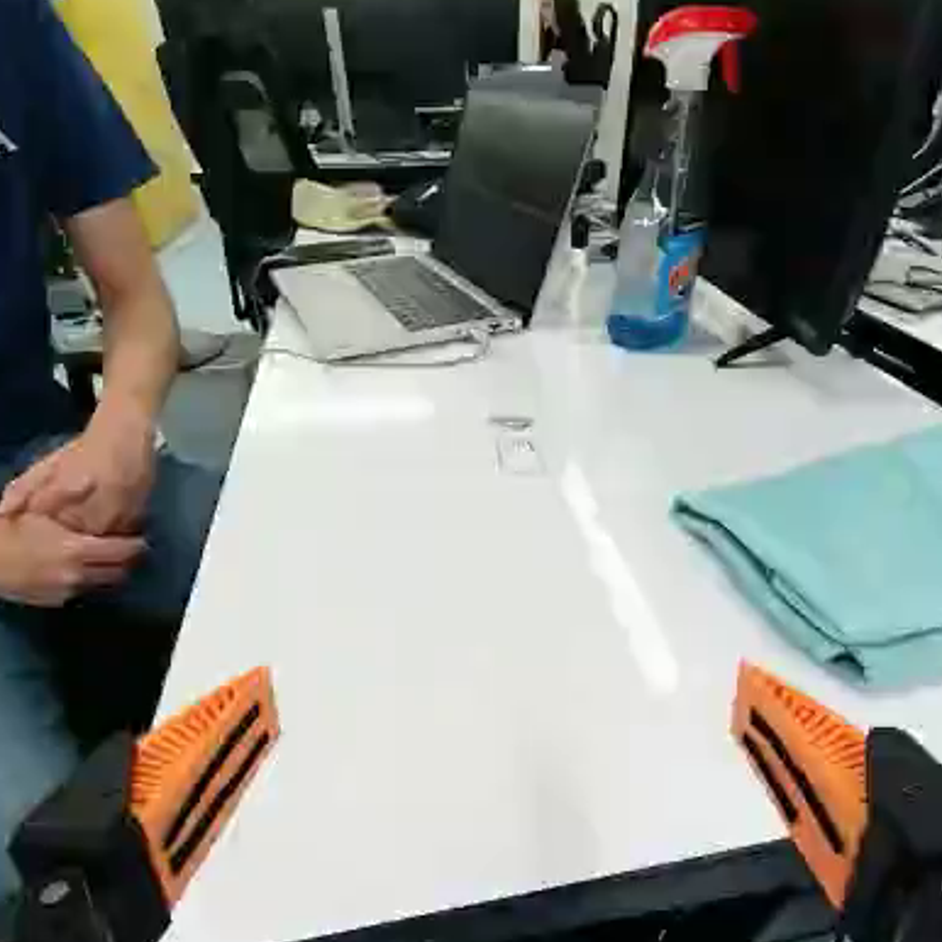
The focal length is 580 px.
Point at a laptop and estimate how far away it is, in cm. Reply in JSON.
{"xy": [525, 140], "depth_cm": 64.3}
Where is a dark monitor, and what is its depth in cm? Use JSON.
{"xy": [491, 3], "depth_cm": 281.7}
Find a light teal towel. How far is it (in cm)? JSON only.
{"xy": [926, 555], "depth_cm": 33.0}
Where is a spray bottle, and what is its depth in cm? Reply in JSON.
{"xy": [665, 225], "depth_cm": 53.9}
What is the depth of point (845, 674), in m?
0.283
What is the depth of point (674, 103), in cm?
50.4
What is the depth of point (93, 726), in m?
0.604
